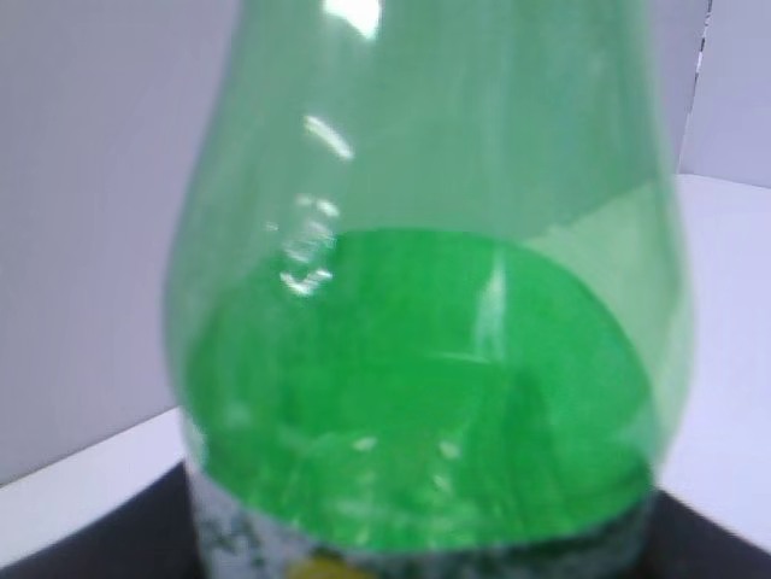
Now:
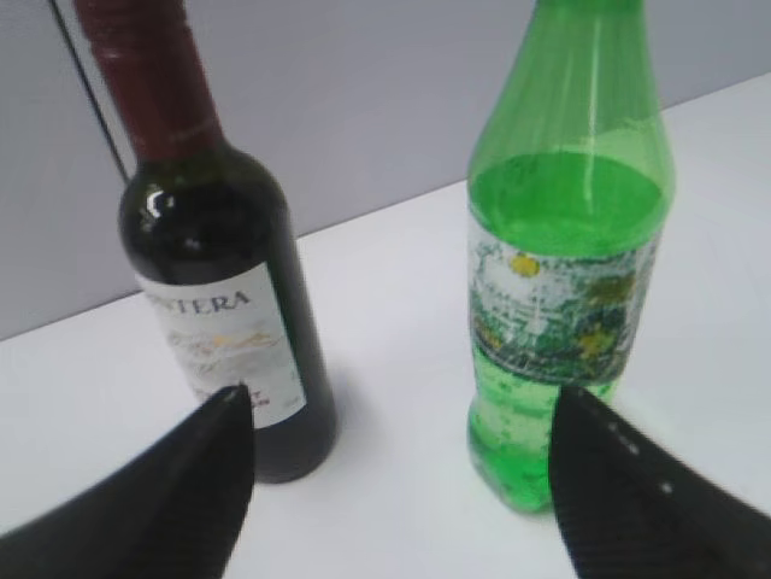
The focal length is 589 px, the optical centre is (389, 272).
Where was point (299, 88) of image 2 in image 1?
out of view
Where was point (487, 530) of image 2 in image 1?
out of view
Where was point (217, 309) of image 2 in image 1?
out of view
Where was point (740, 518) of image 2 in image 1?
on the gripper
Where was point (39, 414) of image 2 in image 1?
out of view
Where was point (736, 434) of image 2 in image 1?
out of view
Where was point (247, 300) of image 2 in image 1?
out of view
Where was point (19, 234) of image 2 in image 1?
out of view
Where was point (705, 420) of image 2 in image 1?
out of view
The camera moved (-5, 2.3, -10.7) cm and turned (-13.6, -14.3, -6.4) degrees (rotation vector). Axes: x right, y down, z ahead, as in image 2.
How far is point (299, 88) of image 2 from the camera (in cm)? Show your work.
Same point in image 1: out of view, so can't triangulate
Depth by eye ~ 37.5 cm
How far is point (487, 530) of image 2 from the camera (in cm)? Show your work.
Same point in image 1: out of view, so can't triangulate
Depth by eye ~ 23.6 cm
